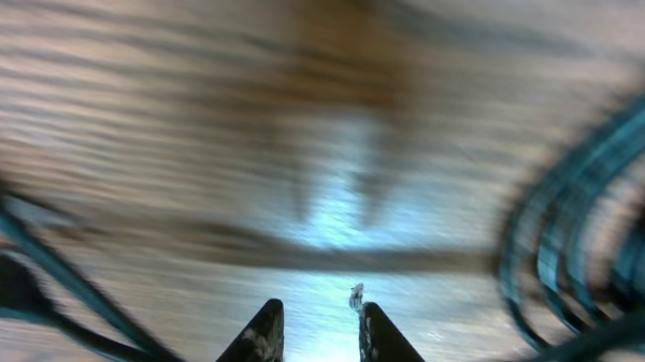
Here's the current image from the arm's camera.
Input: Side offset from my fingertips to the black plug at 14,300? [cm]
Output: left 11
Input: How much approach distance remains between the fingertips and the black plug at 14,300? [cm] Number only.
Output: 2
